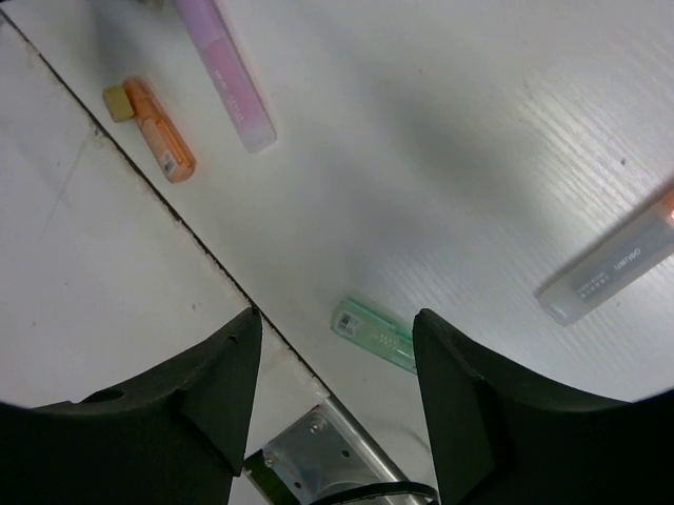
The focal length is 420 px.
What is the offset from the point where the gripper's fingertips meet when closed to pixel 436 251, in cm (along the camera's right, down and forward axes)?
(5.9, -2.5, 10.6)

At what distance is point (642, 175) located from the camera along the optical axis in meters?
0.206

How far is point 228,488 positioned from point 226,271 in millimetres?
232

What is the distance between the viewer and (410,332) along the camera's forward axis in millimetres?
273

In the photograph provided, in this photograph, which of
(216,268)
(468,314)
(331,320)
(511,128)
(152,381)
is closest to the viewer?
(152,381)

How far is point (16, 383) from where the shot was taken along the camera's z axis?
464mm

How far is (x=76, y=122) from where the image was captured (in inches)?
13.34

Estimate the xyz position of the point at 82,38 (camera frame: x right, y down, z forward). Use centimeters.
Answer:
(-20.5, -17.2, 32.1)

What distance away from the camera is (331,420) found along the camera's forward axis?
1.009ft

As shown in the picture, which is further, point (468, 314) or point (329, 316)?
point (329, 316)

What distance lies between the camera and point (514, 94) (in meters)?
0.219

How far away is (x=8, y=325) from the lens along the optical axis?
0.445m

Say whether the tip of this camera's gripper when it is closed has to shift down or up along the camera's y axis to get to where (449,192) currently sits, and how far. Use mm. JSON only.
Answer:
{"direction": "up", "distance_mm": 60}

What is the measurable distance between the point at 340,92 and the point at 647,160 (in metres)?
0.170

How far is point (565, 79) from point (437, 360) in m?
0.177

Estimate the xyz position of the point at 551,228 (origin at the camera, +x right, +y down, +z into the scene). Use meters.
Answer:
(0.114, -0.016, 0.228)

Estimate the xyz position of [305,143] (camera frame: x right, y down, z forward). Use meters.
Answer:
(-0.025, -0.075, 0.271)

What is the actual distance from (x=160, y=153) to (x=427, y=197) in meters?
0.197

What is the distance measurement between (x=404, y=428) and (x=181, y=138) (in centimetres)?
26.7

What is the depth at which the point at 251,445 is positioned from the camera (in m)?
0.347

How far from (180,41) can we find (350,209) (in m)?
0.171

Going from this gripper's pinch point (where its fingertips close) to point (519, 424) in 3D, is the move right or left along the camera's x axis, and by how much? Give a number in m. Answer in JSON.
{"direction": "right", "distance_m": 0.029}

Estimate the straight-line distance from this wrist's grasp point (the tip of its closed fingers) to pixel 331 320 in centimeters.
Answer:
13.7

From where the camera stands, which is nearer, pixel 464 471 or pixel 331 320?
pixel 464 471

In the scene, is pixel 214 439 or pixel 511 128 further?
pixel 511 128

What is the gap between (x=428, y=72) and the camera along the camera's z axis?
233mm

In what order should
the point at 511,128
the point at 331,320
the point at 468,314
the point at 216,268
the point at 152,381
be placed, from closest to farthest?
the point at 152,381
the point at 511,128
the point at 468,314
the point at 331,320
the point at 216,268
